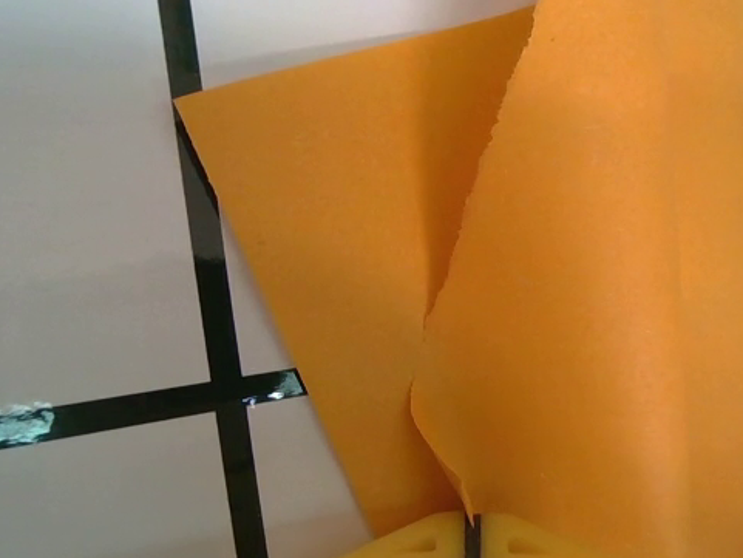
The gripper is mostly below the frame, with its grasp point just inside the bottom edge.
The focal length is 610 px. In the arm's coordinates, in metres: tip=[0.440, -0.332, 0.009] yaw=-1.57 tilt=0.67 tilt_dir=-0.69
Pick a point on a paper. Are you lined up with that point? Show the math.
Paper: at (654, 336)
Where the gripper would land if lowered straight down: (472, 544)
Offset right in the picture: about 0.020 m
Offset up in the picture: about 0.032 m
Picture right, in the arm's axes = (cos(yaw), sin(yaw)) = (cos(-1.57), sin(-1.57)) = (0.001, -1.000)
Picture up, in the arm's axes = (-sin(yaw), cos(yaw)) = (1.000, 0.001)
Move = offset right * picture right + offset up * picture up = 0.020 * (0.001, -1.000) + 0.032 * (1.000, 0.001) = (0.032, -0.020) m
Goal = tip + move = (0.440, -0.332) + (0.032, -0.020) = (0.472, -0.352) m
Distance to move = sqrt(0.032^2 + (-0.020)^2) = 0.038 m
Lined up (within 0.02 m)? 0.038 >= 0.02, so no
